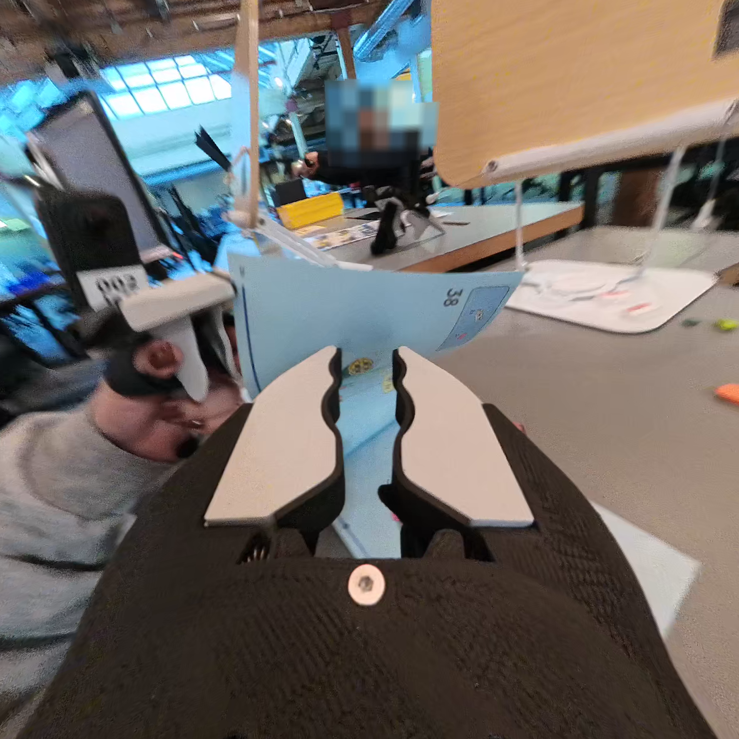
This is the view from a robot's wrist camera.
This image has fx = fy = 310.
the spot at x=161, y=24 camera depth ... 4074 mm
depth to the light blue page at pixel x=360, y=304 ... 138 mm
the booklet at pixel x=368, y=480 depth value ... 235 mm
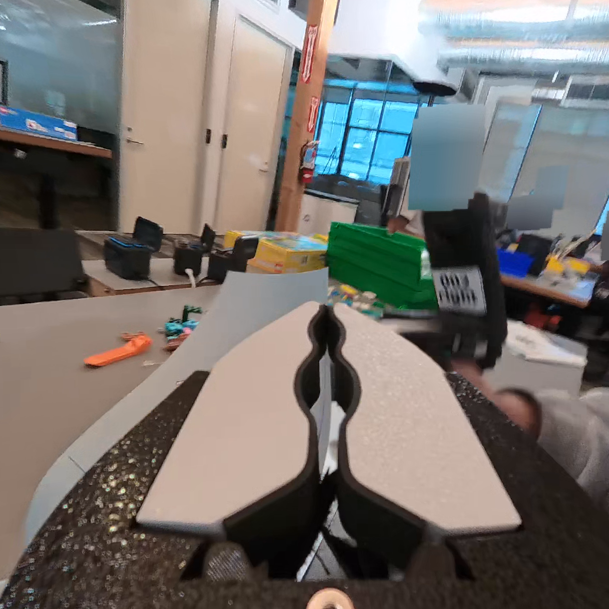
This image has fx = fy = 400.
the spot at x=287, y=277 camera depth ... 173 mm
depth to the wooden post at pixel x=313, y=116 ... 4009 mm
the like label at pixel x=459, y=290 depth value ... 276 mm
